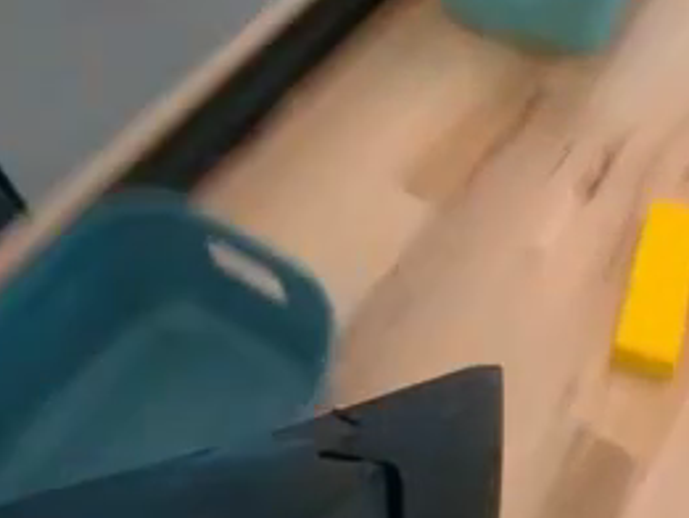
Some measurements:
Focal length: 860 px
(1) Estimate the camera's range to the blue bin seen at (77,379).
[1] 68cm [2] 34cm
Solution: [2]
(2) What distance is there between the surface at (215,339) and the surface at (310,252)?
[1] 2cm [2] 3cm [3] 1cm [4] 5cm
Solution: [4]
(3) How do the surface at (663,48) and the surface at (215,339) compare, which is closer to the camera?
[1] the surface at (215,339) [2] the surface at (663,48)
Solution: [1]
(4) Roughly how far is the surface at (191,91) from the blue bin seen at (77,379) in the actual scene?
[1] 8cm [2] 14cm [3] 45cm [4] 25cm
Solution: [2]
